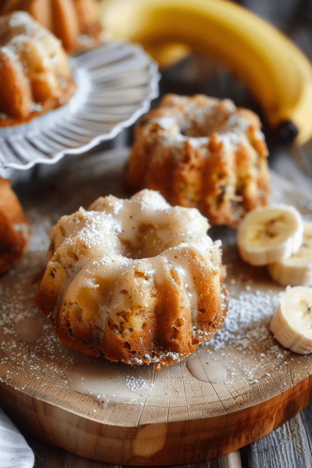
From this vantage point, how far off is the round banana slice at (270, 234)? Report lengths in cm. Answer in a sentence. The picture puts the round banana slice at (270, 234) at a depth of 39.3 cm.
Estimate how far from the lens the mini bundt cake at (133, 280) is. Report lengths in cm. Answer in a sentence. The mini bundt cake at (133, 280) sits 32.1 cm from the camera.
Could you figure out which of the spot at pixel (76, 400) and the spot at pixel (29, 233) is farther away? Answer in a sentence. Of the spot at pixel (76, 400) and the spot at pixel (29, 233), the more distant from the viewpoint is the spot at pixel (29, 233).
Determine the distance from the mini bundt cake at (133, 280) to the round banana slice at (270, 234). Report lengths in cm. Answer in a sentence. The straight-line distance between the mini bundt cake at (133, 280) and the round banana slice at (270, 234) is 10.2 cm.
